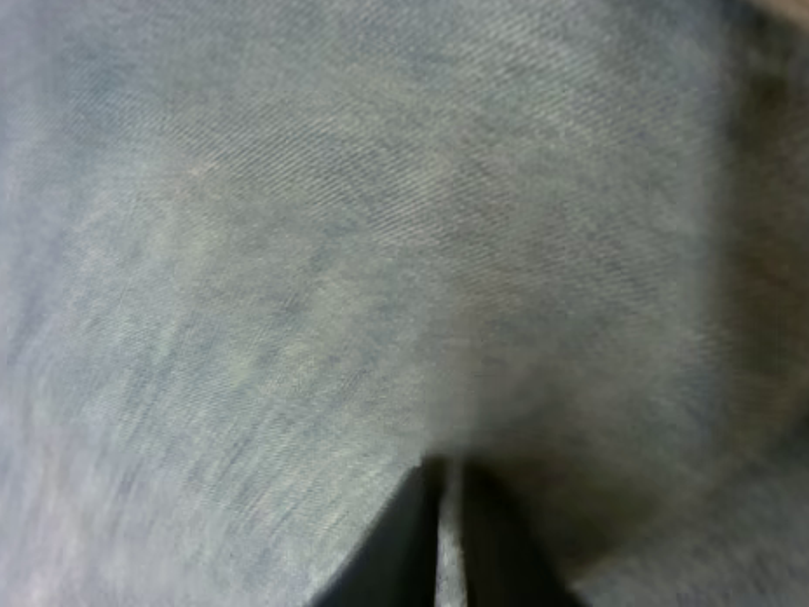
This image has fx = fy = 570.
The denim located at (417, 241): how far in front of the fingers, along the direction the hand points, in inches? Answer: 0.3
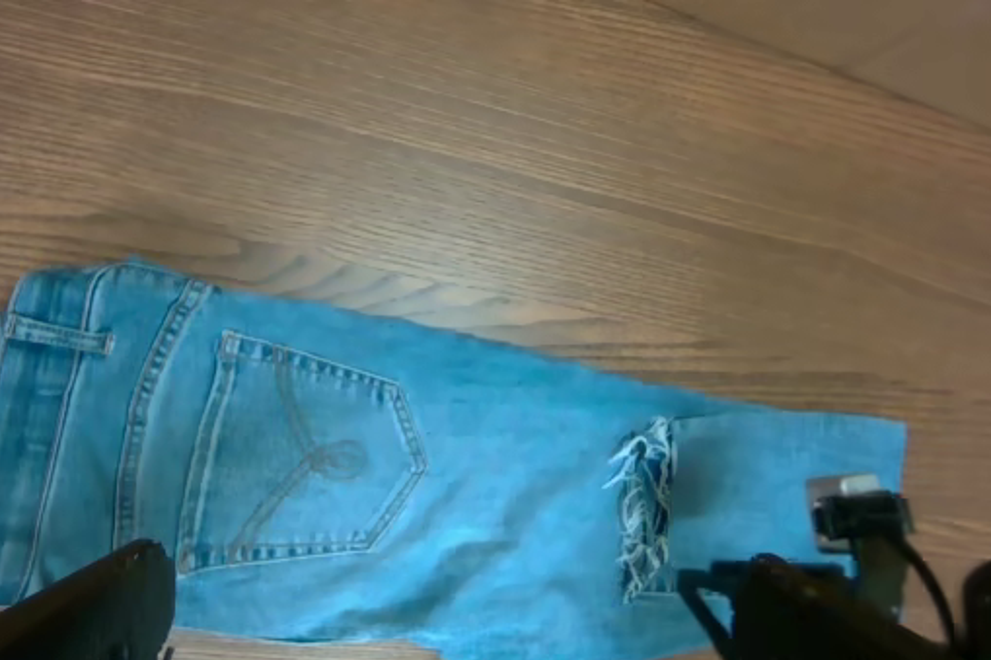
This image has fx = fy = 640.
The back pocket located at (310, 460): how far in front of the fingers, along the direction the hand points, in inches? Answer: 10.7
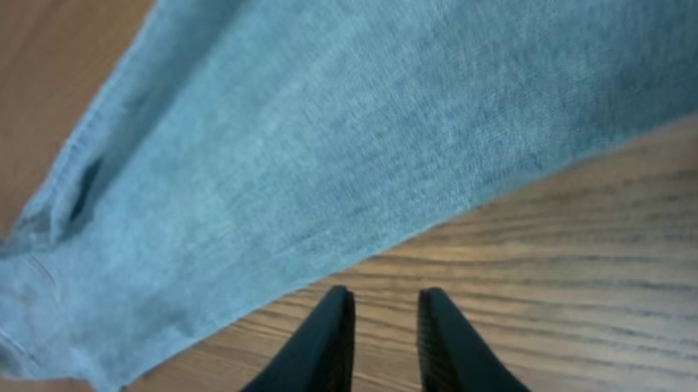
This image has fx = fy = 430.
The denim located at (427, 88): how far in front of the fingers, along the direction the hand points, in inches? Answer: 3.0
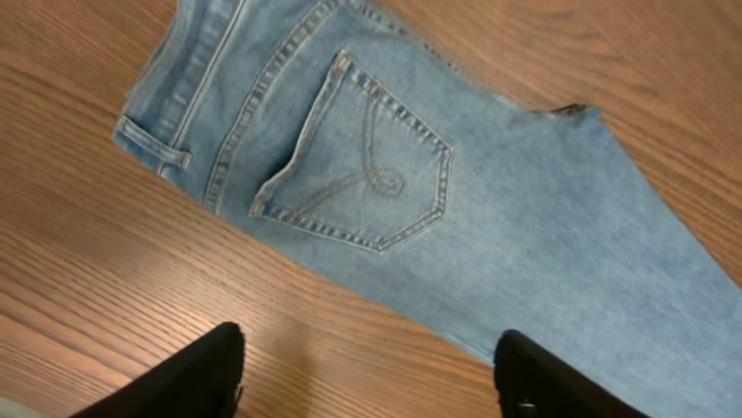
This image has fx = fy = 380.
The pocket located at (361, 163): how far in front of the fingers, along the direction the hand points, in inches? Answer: 9.3
